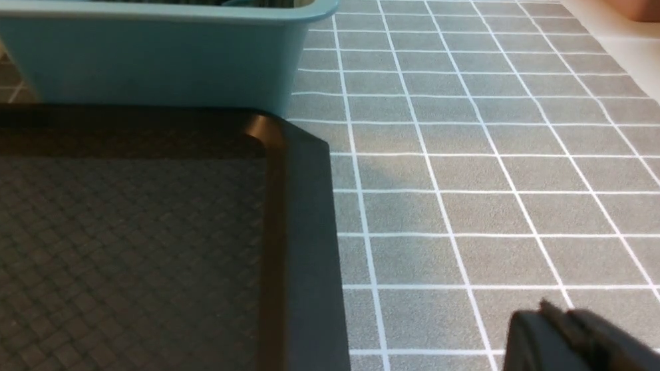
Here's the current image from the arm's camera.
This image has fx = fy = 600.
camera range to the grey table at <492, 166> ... 403 millimeters.
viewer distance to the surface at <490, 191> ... 382 millimeters.
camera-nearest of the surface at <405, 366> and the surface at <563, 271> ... The surface at <405, 366>.
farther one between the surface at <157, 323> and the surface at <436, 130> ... The surface at <436, 130>.
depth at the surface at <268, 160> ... 387 millimeters.
